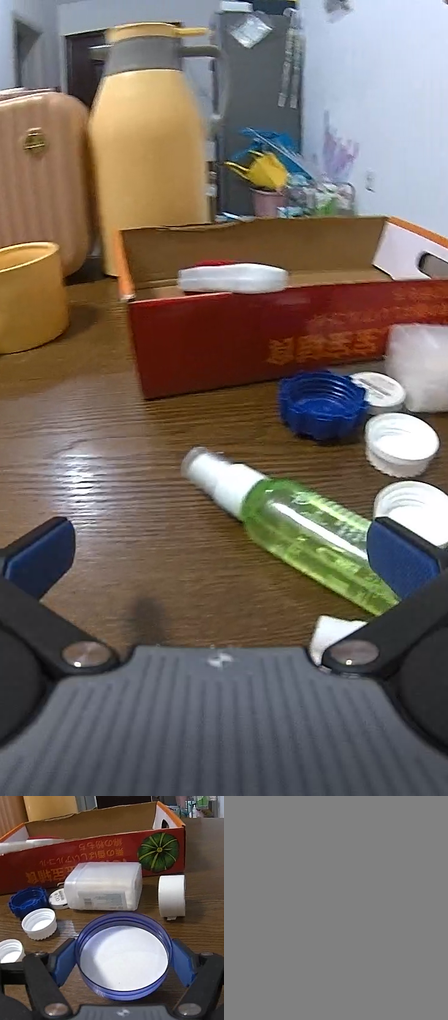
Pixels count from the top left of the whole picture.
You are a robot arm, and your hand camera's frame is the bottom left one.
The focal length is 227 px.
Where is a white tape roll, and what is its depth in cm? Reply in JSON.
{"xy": [172, 900], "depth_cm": 22.0}
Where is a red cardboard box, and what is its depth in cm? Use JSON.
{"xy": [93, 856], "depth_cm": 30.9}
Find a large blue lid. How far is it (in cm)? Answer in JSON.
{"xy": [123, 956], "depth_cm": 13.7}
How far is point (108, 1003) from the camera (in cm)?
15.4
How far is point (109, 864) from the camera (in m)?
0.284
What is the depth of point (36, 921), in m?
0.248
